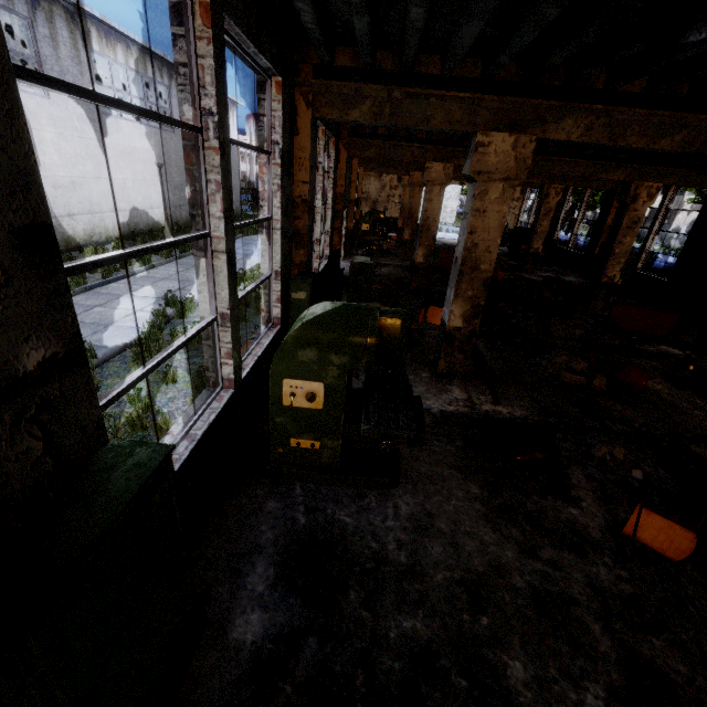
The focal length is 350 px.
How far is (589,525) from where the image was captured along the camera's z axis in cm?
383

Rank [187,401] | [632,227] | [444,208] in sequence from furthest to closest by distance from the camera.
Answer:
[444,208], [632,227], [187,401]

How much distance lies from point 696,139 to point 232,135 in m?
28.8

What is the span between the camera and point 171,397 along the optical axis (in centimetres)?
547

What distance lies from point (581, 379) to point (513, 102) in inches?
195

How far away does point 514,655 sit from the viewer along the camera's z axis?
2668 millimetres

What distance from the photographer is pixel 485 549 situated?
11.3 feet

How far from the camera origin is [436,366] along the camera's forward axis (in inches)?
260

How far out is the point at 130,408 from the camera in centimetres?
511

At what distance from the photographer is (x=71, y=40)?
1242cm

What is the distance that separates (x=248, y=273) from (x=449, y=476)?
1083cm

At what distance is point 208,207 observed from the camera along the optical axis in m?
3.00

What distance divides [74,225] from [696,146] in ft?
57.8

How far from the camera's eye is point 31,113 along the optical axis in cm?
1130

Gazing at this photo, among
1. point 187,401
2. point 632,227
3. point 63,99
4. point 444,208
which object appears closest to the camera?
point 187,401

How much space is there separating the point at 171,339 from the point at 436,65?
6.17 meters

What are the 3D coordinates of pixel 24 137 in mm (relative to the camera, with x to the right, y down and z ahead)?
(-1201, -789, 1292)

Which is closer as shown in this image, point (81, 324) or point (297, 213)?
point (297, 213)

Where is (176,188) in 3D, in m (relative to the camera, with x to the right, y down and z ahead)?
(-9.94, -9.26, 19.81)

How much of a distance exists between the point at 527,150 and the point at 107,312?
29.9 ft

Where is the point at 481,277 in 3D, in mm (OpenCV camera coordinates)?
(2082, -1235, 5770)

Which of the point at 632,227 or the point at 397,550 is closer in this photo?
the point at 397,550

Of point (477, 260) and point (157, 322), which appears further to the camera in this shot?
point (157, 322)
